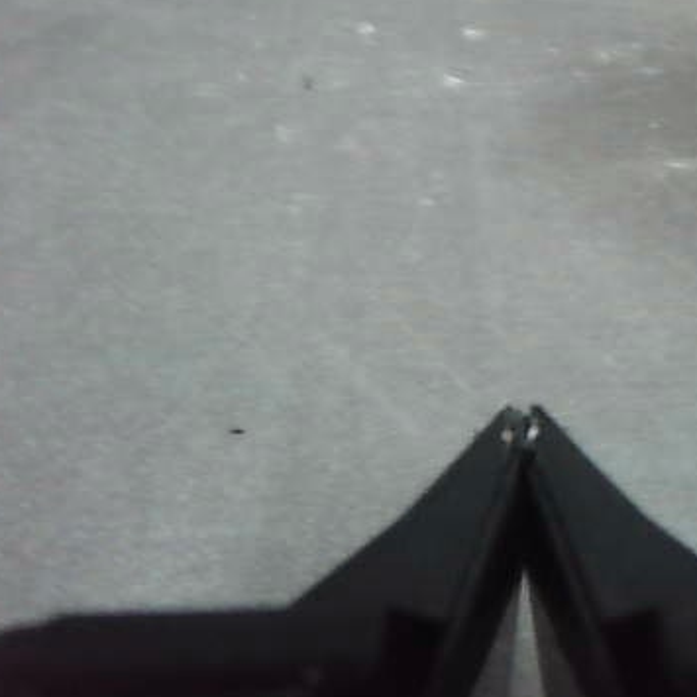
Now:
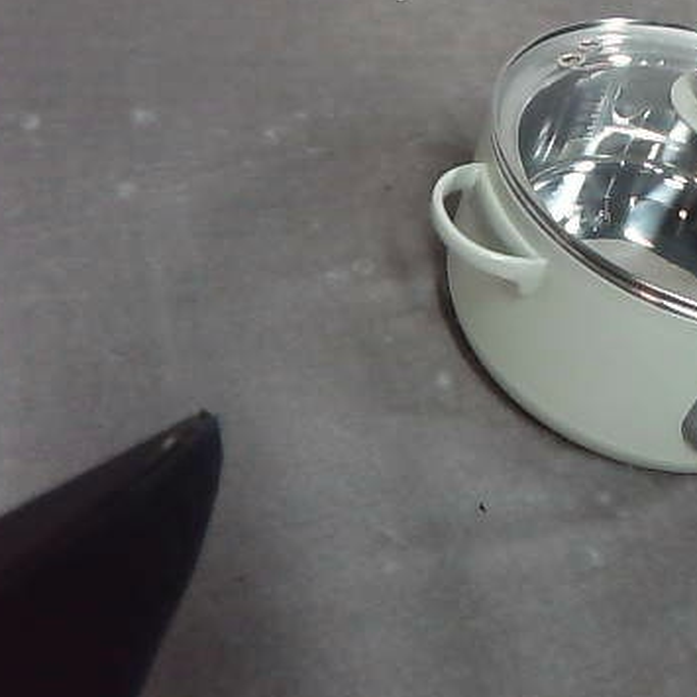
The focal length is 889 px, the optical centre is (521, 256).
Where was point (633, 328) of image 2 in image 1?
out of view
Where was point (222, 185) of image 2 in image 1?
[552, 87]
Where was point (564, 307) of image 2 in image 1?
out of view
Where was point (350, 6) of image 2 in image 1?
out of view
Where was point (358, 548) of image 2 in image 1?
out of view
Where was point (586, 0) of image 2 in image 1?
out of view
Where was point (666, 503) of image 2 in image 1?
out of view
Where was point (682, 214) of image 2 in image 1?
out of view
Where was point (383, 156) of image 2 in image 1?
out of view
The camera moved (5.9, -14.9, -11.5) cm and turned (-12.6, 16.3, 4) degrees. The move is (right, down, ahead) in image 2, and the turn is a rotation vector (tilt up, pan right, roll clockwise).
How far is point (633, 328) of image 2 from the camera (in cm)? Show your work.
Same point in image 1: out of view, so can't triangulate
Depth ≈ 39.0 cm
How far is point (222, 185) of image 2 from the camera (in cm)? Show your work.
Same point in image 1: (552, 87)
Lens distortion: small
With the camera's turn undone = (552, 87) rotated by (12.6, -16.3, -4) degrees = (265, -132)
Shift in y = -132 - 185 = -317 px
Pixels from centre = -132 - 256 = -388 px
Depth = (focal length * move down - pixels from centre * move ahead) / shift = (889 * (-14.9) - (-388) * (-11.5)) / (-317) = (-13246.1 - 4462) / (-317) = -17708.1 / (-317) = 55.9 cm
